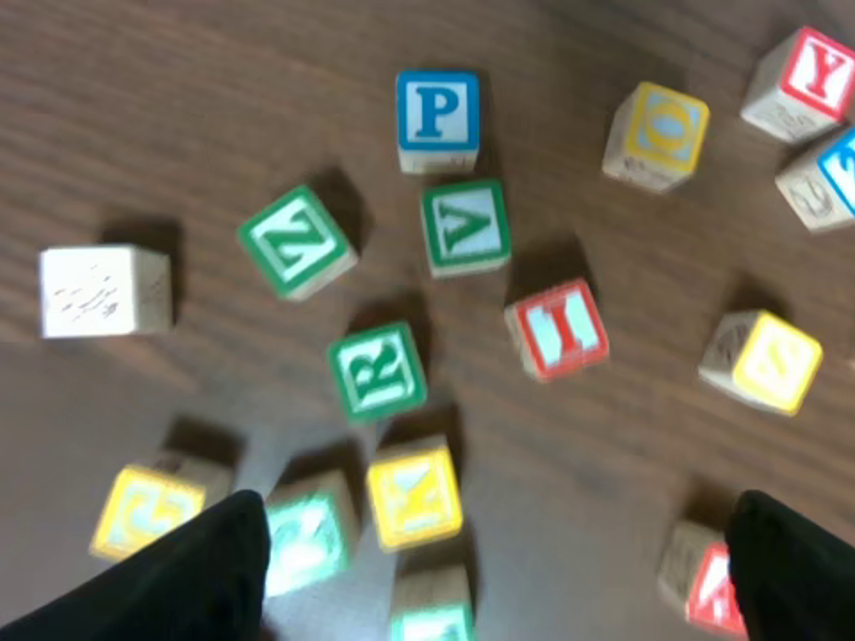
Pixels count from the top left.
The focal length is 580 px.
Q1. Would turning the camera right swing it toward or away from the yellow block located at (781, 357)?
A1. Toward.

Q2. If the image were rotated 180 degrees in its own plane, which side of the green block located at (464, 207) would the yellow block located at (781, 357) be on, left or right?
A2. Left.

